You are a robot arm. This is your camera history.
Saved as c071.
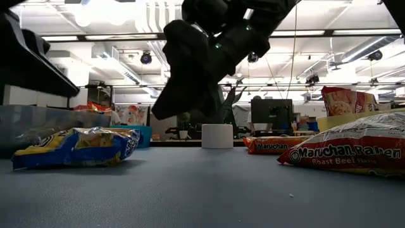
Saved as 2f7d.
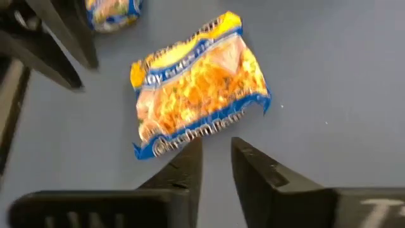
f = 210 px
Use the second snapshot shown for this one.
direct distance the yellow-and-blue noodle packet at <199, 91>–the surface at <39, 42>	12.4cm
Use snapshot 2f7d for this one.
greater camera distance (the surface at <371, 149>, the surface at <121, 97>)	the surface at <121, 97>
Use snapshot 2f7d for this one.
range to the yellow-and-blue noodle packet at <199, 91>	15.6cm
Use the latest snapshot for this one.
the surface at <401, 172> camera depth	12.9cm
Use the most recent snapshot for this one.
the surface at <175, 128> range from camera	16.0cm
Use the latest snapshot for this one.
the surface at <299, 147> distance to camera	15.4cm
